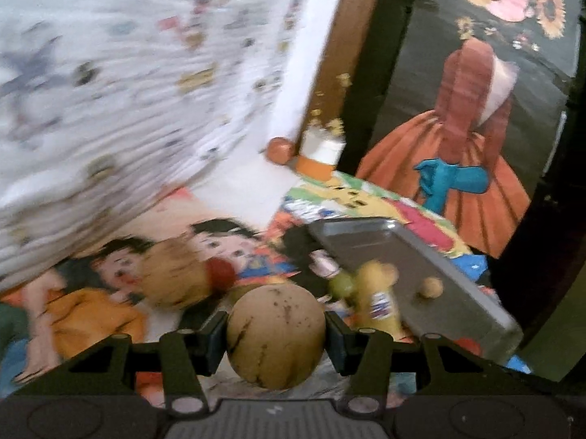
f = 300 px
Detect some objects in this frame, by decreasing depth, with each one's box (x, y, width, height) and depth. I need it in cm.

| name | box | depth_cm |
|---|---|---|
| red ball | [266, 137, 29, 28] | 62.2 |
| gray metal tray | [308, 217, 215, 147] | 33.1 |
| brown round fruit | [419, 277, 25, 22] | 32.7 |
| brown round fruit | [381, 263, 18, 22] | 32.6 |
| green fruit | [329, 270, 27, 31] | 28.7 |
| yellow bottle | [356, 261, 48, 79] | 24.6 |
| red ball | [205, 257, 32, 36] | 24.2 |

